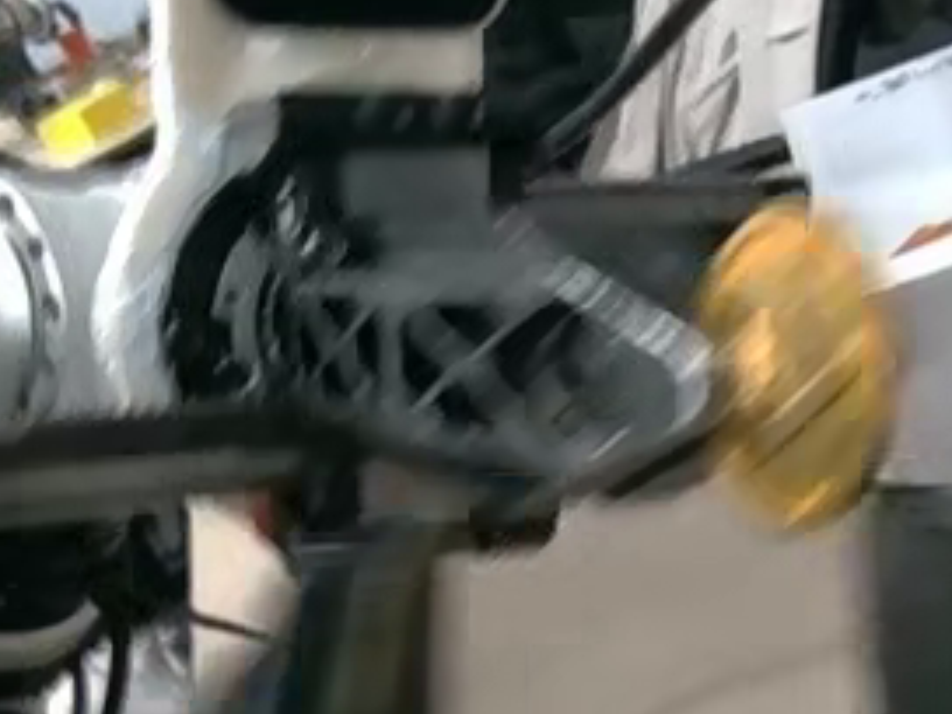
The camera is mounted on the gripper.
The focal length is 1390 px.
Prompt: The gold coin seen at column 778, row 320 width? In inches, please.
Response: 0.6 inches

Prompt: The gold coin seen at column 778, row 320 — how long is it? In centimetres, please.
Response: 2.8 centimetres

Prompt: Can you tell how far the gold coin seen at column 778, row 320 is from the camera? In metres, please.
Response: 0.114 metres

